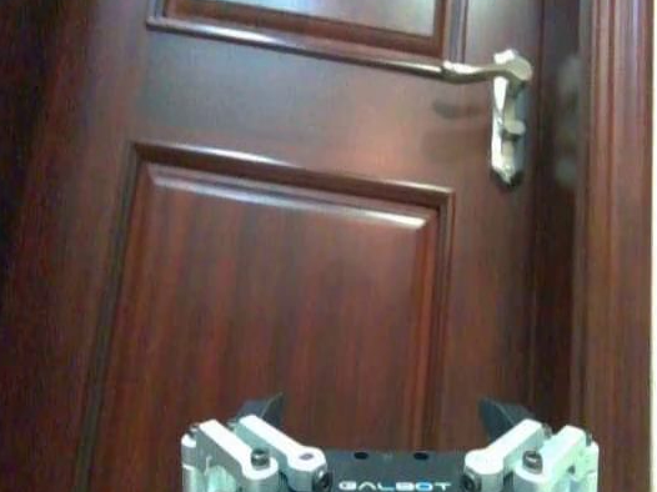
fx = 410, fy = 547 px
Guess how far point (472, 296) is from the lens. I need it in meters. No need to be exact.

Roughly 0.52 meters.

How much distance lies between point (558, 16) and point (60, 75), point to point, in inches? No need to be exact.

Around 26 inches.

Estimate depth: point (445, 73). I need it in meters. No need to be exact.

0.52 meters from the camera.

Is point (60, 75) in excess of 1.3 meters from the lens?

no

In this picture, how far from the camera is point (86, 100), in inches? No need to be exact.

22 inches, roughly.

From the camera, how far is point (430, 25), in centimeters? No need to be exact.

Maybe 58 centimeters.

